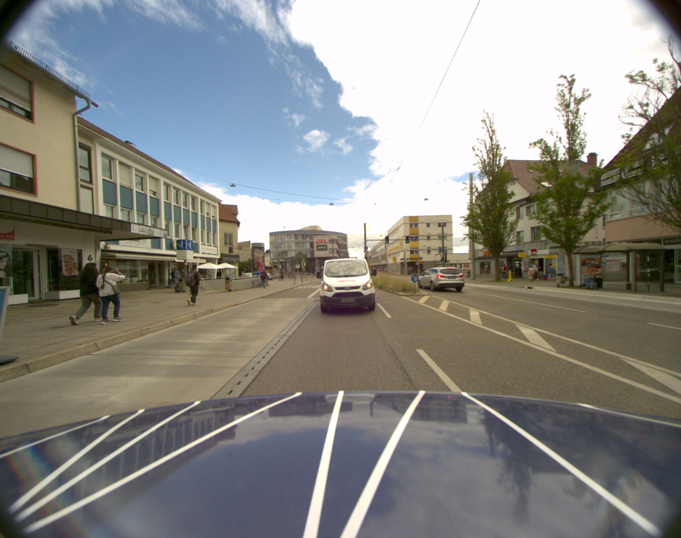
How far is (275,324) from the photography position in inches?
297

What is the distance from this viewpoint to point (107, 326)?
6.32m

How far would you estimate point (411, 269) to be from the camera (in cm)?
6572

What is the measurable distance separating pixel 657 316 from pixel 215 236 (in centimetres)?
3292

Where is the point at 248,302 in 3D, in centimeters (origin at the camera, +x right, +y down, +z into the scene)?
(-459, 153, 1178)

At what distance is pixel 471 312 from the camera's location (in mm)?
8103

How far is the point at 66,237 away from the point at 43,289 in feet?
7.79

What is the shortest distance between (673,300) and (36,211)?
25.2 m

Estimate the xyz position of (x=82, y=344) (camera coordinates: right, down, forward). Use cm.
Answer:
(-546, 153, 504)

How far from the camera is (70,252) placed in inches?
427

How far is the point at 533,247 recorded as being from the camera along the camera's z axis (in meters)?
25.9

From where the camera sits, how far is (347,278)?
903 centimetres

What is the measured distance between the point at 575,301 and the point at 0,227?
23237 mm

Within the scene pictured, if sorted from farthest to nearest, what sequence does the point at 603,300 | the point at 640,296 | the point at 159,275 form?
the point at 159,275
the point at 640,296
the point at 603,300

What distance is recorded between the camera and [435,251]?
60.6m

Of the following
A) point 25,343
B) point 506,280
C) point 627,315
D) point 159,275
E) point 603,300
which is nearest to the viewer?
point 25,343

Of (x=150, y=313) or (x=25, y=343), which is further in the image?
(x=150, y=313)

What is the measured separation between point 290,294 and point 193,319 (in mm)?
9259

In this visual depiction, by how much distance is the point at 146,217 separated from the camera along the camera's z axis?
18.6 m

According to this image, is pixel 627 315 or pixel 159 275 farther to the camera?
pixel 159 275

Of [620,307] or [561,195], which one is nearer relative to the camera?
[620,307]

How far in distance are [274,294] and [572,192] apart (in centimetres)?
2069

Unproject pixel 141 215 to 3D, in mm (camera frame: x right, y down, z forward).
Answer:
(-15299, -4295, 18233)
